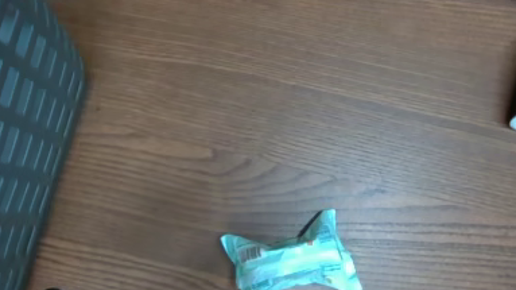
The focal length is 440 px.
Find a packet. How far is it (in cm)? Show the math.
Position in the image: (288, 263)
Opposite edges: (234, 280), (344, 248)
Apparent span = √((344 - 234)² + (280 - 248)²) = 115 px
Physical span ≈ 10.8 cm
Depth = focal length × physical span / apparent span = 440 × 10.8 / 115 = 41.3 cm
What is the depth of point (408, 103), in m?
0.484
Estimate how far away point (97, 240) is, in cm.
43.9
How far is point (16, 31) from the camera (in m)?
0.296
